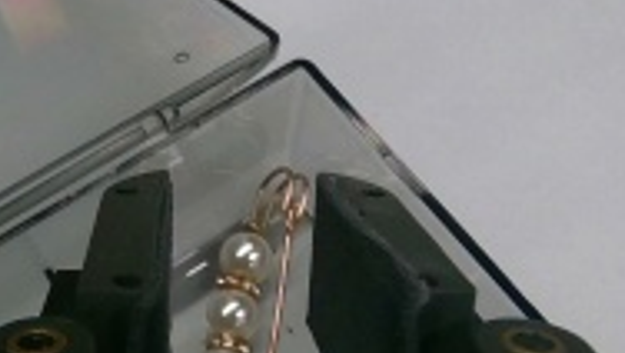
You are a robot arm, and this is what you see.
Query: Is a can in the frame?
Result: No
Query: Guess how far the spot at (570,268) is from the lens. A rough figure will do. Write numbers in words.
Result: Seventeen centimetres
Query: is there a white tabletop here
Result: Yes
